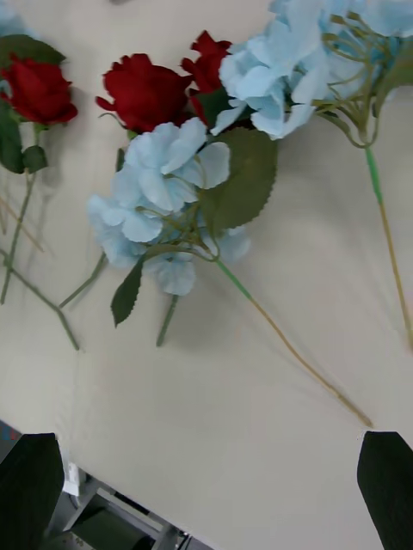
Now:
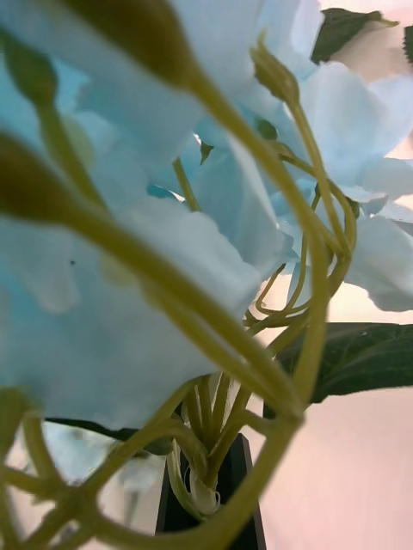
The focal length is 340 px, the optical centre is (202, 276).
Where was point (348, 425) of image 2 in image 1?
[362, 232]
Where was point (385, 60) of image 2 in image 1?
out of view
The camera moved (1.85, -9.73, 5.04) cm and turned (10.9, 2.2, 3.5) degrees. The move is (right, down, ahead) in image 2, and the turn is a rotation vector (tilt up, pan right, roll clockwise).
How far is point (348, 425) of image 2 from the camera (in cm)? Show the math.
In image 1: (362, 232)
Lens distortion: small
Without the rotation = (362, 232) rotated by (-10.9, -2.2, -3.5) degrees = (344, 288)
Shift in y = 288 - 425 = -137 px
Pixels from centre = 288 - 276 = 12 px
Depth = (focal length × move down - pixels from centre × move ahead) / shift = (340 × (-9.73) - 12 × 5.04) / (-137) = (-3308.2 - 60.48) / (-137) = -3368.68 / (-137) = 24.6 cm
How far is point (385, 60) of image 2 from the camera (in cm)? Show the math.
In image 1: out of view, so can't triangulate
Depth by eye ≈ 24.5 cm
